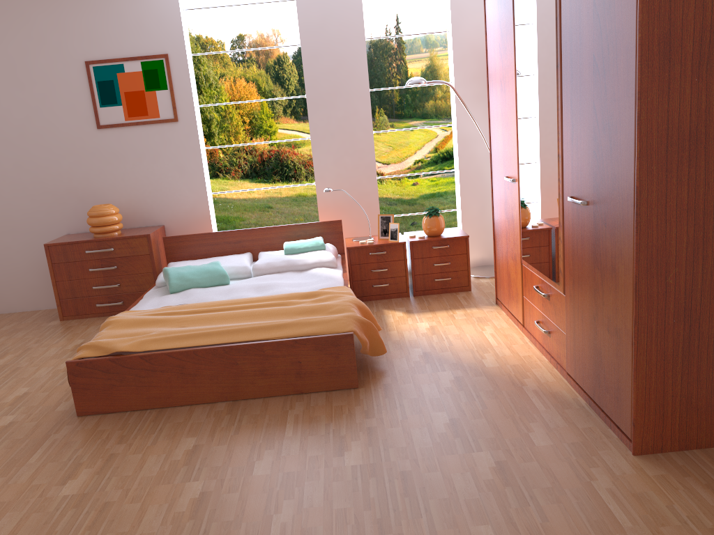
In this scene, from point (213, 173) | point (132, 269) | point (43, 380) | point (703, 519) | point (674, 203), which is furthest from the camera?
point (213, 173)

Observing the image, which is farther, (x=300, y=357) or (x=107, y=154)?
(x=107, y=154)

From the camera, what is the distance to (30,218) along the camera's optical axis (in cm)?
508

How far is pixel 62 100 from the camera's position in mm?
4876

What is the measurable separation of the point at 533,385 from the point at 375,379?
79cm

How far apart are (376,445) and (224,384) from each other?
36.6 inches

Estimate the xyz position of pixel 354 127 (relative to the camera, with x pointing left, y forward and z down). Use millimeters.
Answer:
(20, 5013, -1139)

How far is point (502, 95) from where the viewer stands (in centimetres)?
363

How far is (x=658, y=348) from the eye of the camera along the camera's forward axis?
7.33ft

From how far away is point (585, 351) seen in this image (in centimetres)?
273

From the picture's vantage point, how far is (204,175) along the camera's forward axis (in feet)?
16.6

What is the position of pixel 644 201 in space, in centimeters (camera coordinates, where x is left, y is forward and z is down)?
(-98, 211, -22)

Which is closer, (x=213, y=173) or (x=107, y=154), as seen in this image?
(x=107, y=154)

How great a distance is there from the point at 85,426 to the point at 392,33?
5276 millimetres

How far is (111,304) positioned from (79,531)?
2.87 meters

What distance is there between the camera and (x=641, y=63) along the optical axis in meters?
2.00

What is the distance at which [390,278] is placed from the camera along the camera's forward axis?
4.59 meters

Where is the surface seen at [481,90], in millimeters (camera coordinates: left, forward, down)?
(-1003, 4984, -1430)

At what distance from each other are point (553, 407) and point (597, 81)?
1.39 meters

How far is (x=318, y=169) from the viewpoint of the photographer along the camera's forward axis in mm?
5079

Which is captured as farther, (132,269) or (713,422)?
(132,269)

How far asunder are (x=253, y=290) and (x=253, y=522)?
80.0 inches

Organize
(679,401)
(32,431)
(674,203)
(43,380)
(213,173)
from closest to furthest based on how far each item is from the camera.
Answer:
1. (674,203)
2. (679,401)
3. (32,431)
4. (43,380)
5. (213,173)
